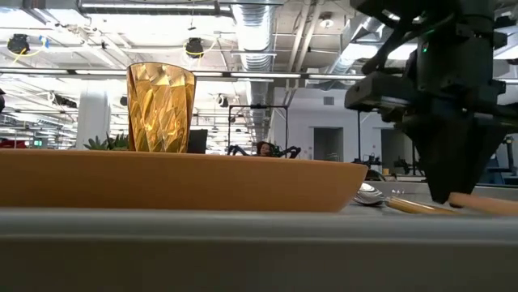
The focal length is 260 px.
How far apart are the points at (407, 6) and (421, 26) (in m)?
0.047
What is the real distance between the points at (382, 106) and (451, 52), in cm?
8.7
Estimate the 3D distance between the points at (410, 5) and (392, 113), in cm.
11.5
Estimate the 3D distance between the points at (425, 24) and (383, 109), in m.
0.092
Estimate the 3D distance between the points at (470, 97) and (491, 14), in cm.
7.0
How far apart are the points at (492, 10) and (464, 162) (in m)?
0.130
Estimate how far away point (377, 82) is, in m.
0.199
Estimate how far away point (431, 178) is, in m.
0.231
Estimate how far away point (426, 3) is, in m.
0.215
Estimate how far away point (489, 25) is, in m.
0.219
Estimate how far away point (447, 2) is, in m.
0.229
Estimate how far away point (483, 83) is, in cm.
21.2
